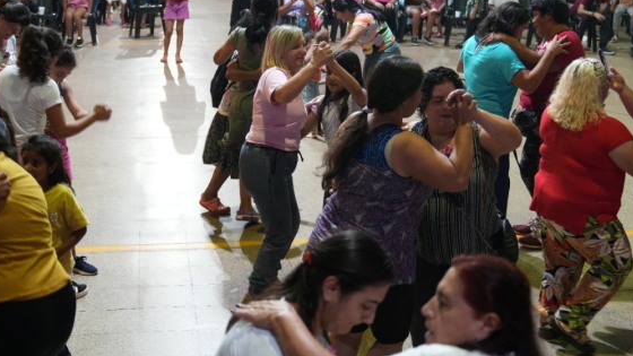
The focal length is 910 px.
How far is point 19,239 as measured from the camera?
9.60 feet

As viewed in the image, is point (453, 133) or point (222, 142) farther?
point (222, 142)

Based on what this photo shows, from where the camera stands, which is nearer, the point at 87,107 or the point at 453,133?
the point at 453,133

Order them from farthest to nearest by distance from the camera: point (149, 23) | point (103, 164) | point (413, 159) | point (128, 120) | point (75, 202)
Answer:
1. point (149, 23)
2. point (128, 120)
3. point (103, 164)
4. point (75, 202)
5. point (413, 159)

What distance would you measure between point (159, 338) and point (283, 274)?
107cm

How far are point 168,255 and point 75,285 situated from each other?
0.80 m

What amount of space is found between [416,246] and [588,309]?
1.16 meters

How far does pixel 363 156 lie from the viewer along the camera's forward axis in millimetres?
3432

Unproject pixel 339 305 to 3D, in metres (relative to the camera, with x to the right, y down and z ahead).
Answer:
(0.06, 0.32, 2.31)

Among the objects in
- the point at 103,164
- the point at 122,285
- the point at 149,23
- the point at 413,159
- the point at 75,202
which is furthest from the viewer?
the point at 149,23

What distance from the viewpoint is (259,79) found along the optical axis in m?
5.30

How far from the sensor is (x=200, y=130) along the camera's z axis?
8.79 metres

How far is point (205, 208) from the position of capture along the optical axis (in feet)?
21.5

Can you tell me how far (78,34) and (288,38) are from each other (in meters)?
9.55

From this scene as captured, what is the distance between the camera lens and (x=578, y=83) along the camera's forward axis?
4.15 m

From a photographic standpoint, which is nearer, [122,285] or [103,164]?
[122,285]

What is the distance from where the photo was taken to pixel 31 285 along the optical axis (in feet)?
9.68

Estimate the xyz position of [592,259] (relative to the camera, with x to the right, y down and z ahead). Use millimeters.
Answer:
(1308, 384, 4373)

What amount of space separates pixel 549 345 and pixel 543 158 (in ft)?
3.17

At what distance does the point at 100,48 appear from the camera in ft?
44.0

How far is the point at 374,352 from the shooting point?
3.77m

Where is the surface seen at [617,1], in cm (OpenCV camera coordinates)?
(497, -291, 1505)

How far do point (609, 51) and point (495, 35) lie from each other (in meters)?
9.48
